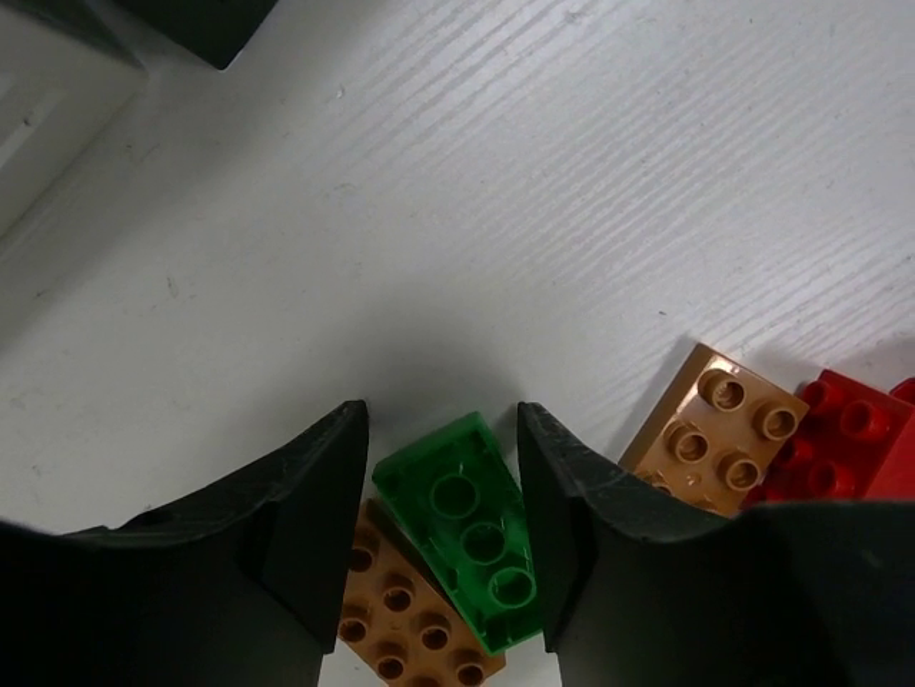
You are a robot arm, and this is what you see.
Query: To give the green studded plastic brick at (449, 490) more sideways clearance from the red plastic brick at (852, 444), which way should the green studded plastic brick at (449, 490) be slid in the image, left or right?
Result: left
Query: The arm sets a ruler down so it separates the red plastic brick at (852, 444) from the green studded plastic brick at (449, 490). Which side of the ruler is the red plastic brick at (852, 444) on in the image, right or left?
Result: right
